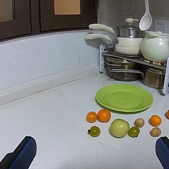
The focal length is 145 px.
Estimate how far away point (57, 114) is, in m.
0.475
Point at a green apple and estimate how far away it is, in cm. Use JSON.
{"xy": [119, 128], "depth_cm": 35.4}
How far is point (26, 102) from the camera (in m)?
0.547
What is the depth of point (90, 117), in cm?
42.4
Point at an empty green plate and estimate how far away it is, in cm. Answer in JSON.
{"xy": [124, 98], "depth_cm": 55.1}
